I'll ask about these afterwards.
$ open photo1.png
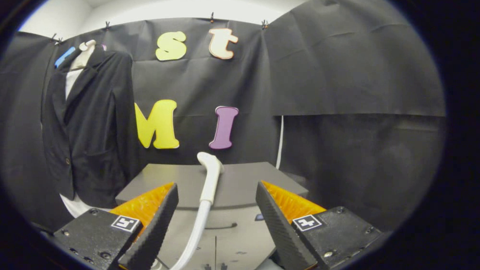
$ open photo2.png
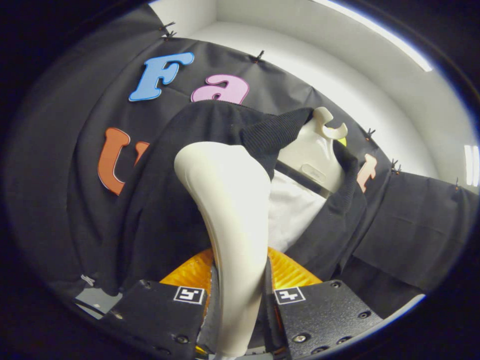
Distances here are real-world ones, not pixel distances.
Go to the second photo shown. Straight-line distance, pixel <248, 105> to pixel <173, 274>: 65 cm.
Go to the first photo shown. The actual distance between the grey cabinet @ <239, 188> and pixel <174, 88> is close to 68 cm.
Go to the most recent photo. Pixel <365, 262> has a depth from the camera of 68 cm.
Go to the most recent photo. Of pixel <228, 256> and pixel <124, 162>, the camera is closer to pixel <228, 256>.
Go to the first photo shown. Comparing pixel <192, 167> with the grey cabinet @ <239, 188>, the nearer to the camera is the grey cabinet @ <239, 188>.
